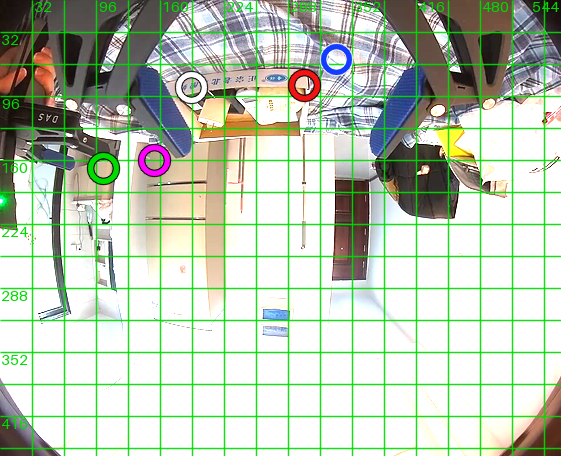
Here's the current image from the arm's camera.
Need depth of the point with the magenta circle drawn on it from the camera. 1.42 m
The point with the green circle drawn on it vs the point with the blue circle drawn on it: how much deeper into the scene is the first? 1.31 m
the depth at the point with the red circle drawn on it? 0.27 m
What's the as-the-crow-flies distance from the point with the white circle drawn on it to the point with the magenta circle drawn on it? 1.45 m
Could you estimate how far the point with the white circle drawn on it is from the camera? 0.27 m
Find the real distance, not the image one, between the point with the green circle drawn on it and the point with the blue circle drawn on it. 2.24 m
